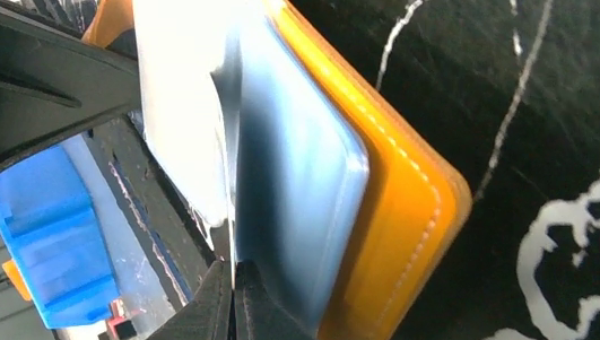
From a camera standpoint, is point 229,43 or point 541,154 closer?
point 541,154

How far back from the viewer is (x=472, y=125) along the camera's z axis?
91mm

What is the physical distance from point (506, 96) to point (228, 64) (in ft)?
0.252

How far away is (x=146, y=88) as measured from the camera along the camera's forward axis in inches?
7.60

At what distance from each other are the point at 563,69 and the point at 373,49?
38 millimetres

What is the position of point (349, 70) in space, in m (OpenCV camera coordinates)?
(0.009, -0.020, 0.101)

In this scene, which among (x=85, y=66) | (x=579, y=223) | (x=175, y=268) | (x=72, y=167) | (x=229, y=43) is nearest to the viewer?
(x=579, y=223)

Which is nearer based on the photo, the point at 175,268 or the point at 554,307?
the point at 554,307

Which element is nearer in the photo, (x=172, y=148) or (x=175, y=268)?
(x=172, y=148)

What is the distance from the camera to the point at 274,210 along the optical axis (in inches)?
5.15

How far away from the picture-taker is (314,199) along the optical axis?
111mm

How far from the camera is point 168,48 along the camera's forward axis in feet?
0.540

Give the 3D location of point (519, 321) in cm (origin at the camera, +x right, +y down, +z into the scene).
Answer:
(4.1, 2.9, 9.6)

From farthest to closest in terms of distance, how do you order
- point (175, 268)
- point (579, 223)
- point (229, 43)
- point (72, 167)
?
point (72, 167)
point (175, 268)
point (229, 43)
point (579, 223)

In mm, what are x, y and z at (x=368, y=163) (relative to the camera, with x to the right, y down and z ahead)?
(13, -1, 95)

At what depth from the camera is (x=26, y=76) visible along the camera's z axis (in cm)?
17.4

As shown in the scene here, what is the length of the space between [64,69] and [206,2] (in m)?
0.076

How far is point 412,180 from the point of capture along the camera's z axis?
88mm

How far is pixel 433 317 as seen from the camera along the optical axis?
0.117 m

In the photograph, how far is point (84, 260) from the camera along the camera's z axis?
62.9 cm

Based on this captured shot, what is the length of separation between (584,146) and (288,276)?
0.077 m

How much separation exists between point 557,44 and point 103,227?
604 millimetres

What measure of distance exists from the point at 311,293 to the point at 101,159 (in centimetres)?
35.3
